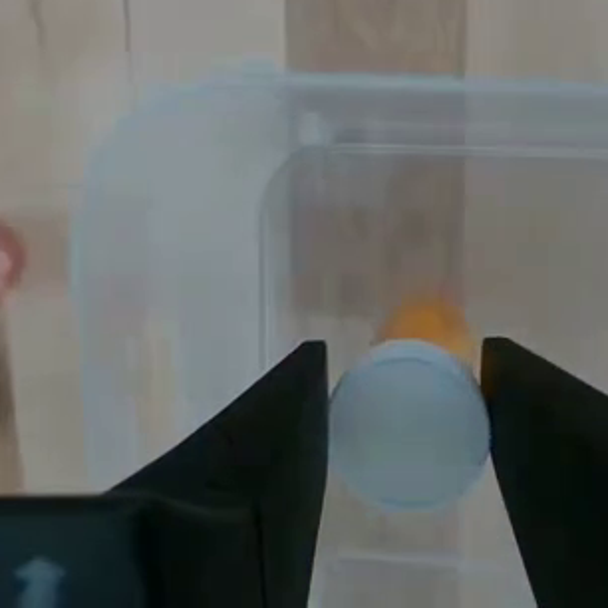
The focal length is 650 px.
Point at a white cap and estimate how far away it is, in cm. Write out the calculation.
Location: (406, 428)
Opposite edges: (410, 342), (410, 511)
Span in pixels = 511 - 342 = 169 px
Actual span ≈ 2.5 cm
Depth = focal length · actual span / span in pixels = 650 · 2.5 / 169 = 9.6 cm
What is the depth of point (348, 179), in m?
0.170
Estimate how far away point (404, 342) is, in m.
0.096
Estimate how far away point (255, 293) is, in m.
0.178
